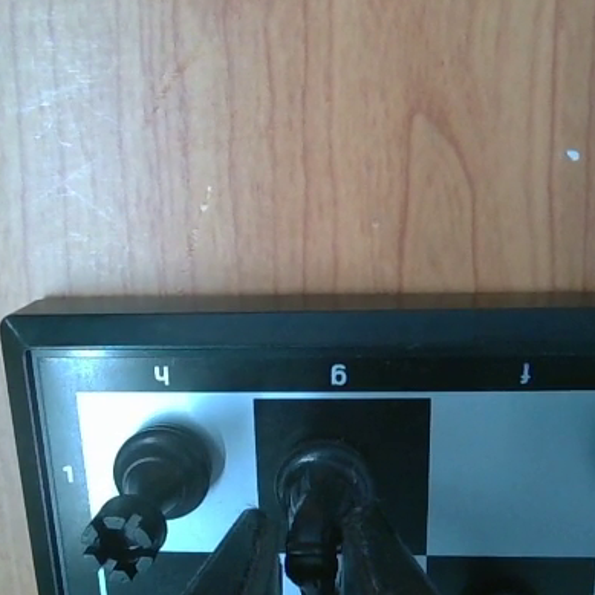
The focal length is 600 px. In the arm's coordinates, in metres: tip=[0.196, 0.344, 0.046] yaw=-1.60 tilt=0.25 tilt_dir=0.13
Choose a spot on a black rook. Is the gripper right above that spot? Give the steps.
Black rook: pixel (164, 465)
Going straight down, the gripper lands at: (308, 537)
Error right in the image ~ -0.025 m
Error up in the image ~ 0.008 m
Image right, in the arm's axes = (cos(yaw), sin(yaw)) = (cos(-1.60), sin(-1.60)) = (-0.029, -1.000)
Image up, in the arm's axes = (-sin(yaw), cos(yaw)) = (1.000, -0.029)
Move = error right * image right + error up * image up = -0.025 * (-0.029, -1.000) + 0.008 * (1.000, -0.029) = (0.009, 0.025) m
Goal = tip + move = (0.196, 0.344) + (0.009, 0.025) = (0.205, 0.369) m
Length of the move = sqrt(0.009**2 + 0.025**2) = 0.027 m
Lined up (within 0.02 m)? 0.027 >= 0.02, so no
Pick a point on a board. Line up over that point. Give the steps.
Board: pixel (318, 332)
Going straight down, the gripper lands at: (308, 537)
Error right in the image ~ 0.001 m
Error up in the image ~ 0.030 m
Image right, in the arm's axes = (cos(yaw), sin(yaw)) = (cos(-1.60), sin(-1.60)) = (-0.029, -1.000)
Image up, in the arm's axes = (-sin(yaw), cos(yaw)) = (1.000, -0.029)
Move = error right * image right + error up * image up = 0.001 * (-0.029, -1.000) + 0.030 * (1.000, -0.029) = (0.030, -0.002) m
Goal = tip + move = (0.196, 0.344) + (0.030, -0.002) = (0.226, 0.342) m
Length of the move = sqrt(0.030**2 + (-0.002)**2) = 0.030 m
Lined up before moving (within 0.02 m)? 0.030 >= 0.02, so no
